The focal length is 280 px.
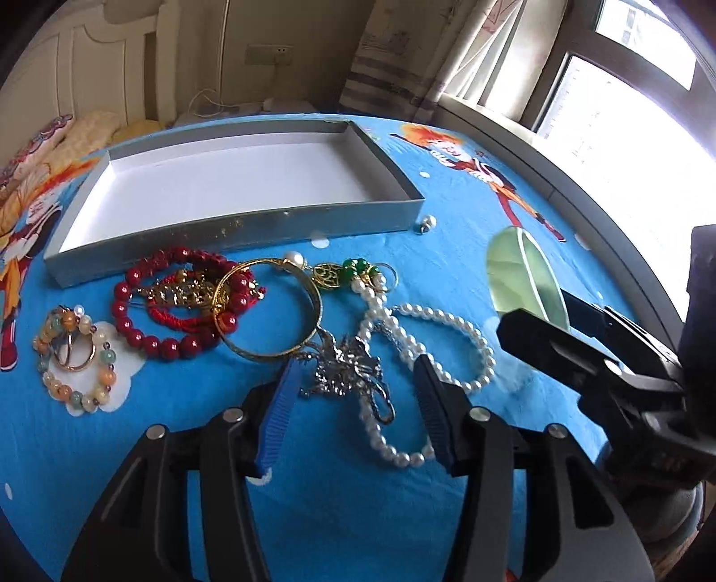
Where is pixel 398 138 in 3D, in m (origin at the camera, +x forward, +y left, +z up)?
(0.363, -0.061, 0.233)

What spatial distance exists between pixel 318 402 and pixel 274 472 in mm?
41

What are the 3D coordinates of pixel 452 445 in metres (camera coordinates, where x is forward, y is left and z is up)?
(0.064, -0.026, -0.041)

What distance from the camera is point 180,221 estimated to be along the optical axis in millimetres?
171

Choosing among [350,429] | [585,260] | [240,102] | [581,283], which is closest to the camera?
[350,429]

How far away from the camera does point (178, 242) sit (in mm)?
140

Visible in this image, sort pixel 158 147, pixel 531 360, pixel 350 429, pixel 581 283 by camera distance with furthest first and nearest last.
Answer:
pixel 581 283
pixel 158 147
pixel 350 429
pixel 531 360

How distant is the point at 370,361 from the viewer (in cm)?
14.0

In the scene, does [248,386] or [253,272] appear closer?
[248,386]

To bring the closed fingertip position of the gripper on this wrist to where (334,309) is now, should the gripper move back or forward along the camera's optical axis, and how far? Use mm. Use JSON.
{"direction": "forward", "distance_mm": 29}

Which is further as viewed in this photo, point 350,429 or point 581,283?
point 581,283

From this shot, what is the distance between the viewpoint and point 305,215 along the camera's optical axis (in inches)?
6.56

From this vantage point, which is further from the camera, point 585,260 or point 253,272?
point 585,260

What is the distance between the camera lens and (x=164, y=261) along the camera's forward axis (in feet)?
0.446

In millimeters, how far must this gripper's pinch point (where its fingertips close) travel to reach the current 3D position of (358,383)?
10

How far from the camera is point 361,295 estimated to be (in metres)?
0.161

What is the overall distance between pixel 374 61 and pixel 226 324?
871 millimetres

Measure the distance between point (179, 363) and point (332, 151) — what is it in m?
0.261

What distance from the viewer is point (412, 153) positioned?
33.6cm

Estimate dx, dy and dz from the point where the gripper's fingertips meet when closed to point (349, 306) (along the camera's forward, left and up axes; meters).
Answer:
(0.032, 0.004, 0.028)

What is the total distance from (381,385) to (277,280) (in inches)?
3.38

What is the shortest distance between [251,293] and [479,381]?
0.143 m

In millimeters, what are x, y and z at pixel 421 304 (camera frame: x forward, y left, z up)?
(177, -42, -6)

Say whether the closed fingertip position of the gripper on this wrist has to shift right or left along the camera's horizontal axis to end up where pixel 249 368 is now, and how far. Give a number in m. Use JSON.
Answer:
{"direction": "left", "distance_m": 0.054}

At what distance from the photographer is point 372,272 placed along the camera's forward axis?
172 mm

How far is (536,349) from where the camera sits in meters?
0.085
